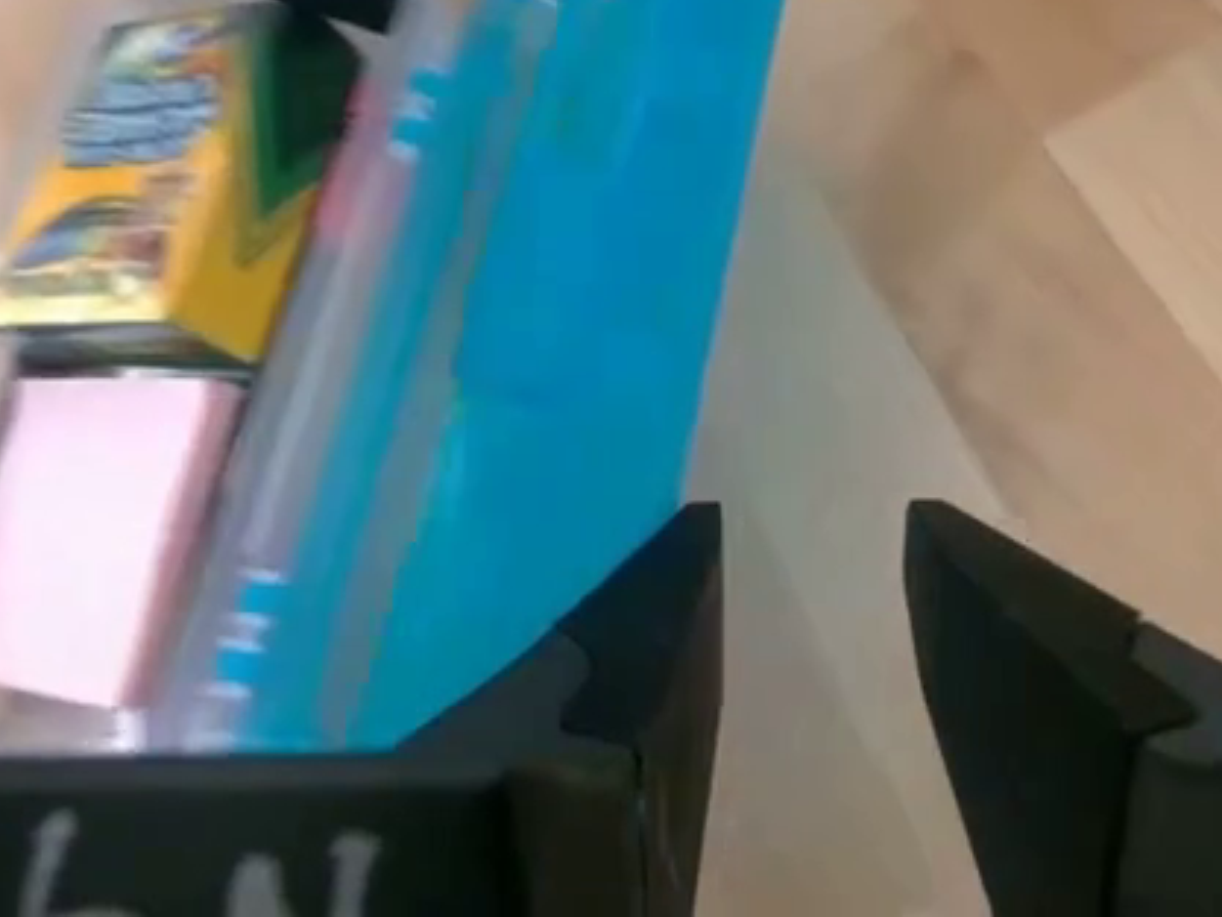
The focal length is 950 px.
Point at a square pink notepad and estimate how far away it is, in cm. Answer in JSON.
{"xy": [115, 443], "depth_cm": 22.1}
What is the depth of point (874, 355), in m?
0.206
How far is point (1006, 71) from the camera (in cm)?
21.8
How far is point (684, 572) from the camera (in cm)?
8.5
